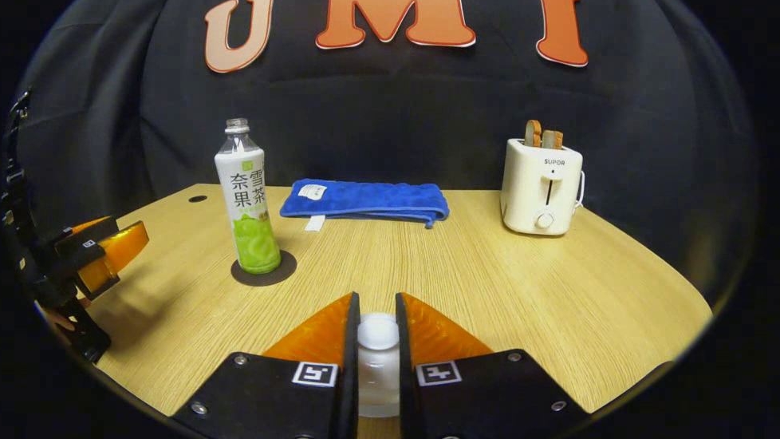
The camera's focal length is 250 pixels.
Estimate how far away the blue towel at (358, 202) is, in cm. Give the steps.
Actual size ≈ 34.8 cm
Edges: (287, 199), (448, 207)
Apparent size = √((448 − 287)² + (207 − 199)²) = 161 px
Depth = focal length × actual size ÷ apparent size = 250 × 34.8 ÷ 161 = 54.0 cm
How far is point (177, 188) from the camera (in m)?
0.805
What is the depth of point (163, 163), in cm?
76.1
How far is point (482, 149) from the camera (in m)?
0.594
